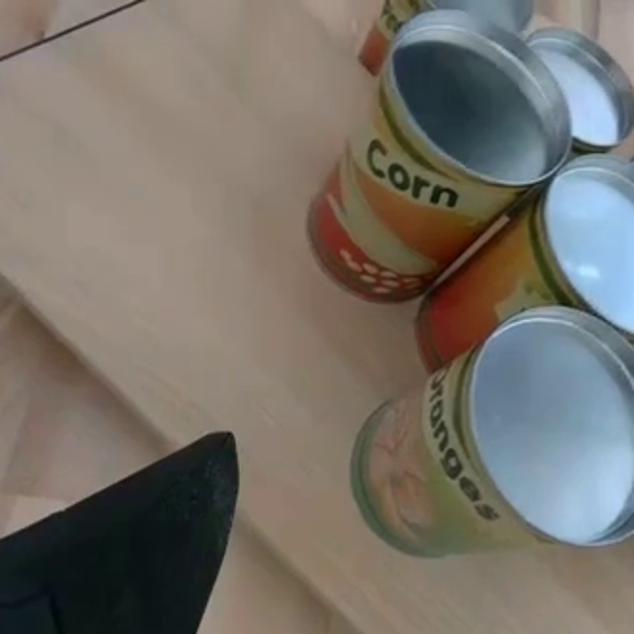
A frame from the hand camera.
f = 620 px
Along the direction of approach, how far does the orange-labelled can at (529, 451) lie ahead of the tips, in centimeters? About 5.5 cm
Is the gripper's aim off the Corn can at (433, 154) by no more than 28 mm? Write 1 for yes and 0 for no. 0
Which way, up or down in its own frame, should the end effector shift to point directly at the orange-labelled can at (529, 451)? Down
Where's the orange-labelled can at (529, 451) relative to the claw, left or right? Right
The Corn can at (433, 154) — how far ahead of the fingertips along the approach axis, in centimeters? About 10.4 cm
